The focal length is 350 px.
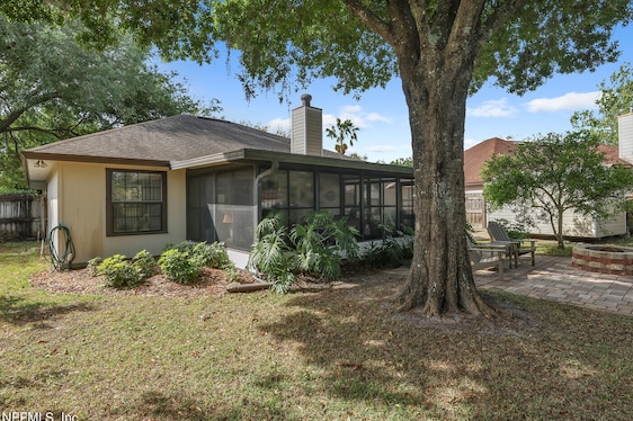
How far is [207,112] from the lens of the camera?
862 inches

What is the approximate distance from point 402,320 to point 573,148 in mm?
7336

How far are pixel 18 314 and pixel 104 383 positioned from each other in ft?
9.50

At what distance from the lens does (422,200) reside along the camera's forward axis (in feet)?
14.5

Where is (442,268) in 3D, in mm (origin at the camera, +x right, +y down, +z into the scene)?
(1566, 719, 4345)

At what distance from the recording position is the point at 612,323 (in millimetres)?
4125

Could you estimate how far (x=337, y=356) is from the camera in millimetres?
3425

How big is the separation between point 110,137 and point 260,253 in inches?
214

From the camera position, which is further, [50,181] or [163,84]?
[163,84]

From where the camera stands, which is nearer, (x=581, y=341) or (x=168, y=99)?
(x=581, y=341)

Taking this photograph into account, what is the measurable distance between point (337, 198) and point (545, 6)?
5.39m

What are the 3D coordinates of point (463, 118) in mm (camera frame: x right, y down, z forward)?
(1879, -1176, 4391)

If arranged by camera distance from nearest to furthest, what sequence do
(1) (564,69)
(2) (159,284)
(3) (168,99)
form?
(2) (159,284)
(1) (564,69)
(3) (168,99)

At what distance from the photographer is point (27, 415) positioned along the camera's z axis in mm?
2578

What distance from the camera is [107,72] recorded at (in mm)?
14972

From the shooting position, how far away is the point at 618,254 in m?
6.63

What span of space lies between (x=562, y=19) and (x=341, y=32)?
13.6 feet

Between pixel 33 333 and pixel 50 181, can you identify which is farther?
pixel 50 181

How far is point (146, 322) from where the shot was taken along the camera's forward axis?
175 inches

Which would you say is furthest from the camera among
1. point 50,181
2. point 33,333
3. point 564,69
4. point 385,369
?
point 50,181

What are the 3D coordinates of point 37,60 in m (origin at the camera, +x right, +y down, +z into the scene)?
(-11.08, -5.99, 13.64)

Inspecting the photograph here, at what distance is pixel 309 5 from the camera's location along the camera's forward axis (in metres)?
5.81

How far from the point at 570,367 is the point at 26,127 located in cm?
2363
